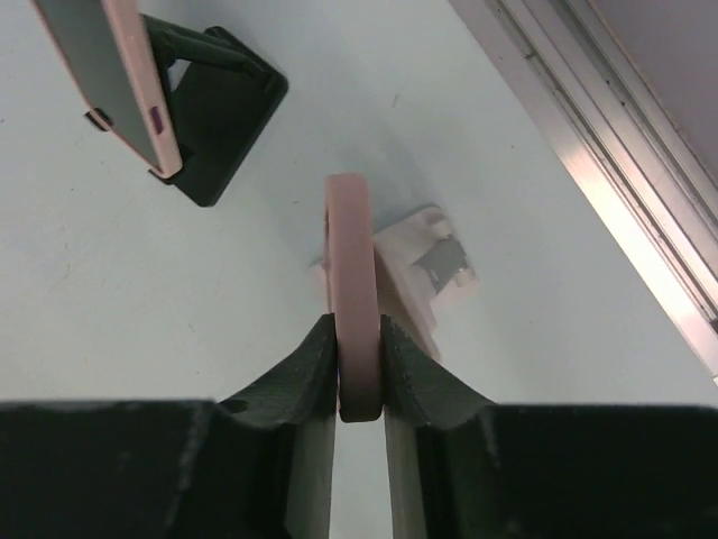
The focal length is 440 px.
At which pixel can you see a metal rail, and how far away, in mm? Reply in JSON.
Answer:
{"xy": [606, 146], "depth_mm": 286}

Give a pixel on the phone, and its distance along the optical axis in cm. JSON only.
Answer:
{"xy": [351, 258], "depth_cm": 12.5}

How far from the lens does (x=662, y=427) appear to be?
1.29 inches

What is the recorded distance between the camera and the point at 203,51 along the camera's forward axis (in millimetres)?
252

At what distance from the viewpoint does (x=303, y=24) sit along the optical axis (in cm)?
29.6

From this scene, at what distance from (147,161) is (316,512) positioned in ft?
0.81

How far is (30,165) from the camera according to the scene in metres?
0.37

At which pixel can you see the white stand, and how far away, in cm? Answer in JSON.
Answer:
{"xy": [435, 264], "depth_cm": 28.8}

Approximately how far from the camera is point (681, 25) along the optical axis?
0.26 metres

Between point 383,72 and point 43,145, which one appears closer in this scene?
point 383,72

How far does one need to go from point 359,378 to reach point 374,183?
0.21 meters

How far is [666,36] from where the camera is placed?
27.1 centimetres

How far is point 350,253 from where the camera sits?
0.410 ft

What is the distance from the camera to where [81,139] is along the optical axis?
0.35 metres

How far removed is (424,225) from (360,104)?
0.304ft

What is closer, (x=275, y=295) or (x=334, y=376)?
(x=334, y=376)

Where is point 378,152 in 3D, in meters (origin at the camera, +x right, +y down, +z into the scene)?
(0.010, -0.082, 0.300)

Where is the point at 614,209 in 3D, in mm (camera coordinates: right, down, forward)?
(161, -41, 281)

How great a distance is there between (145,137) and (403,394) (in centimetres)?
21.4

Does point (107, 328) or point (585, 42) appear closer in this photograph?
point (585, 42)
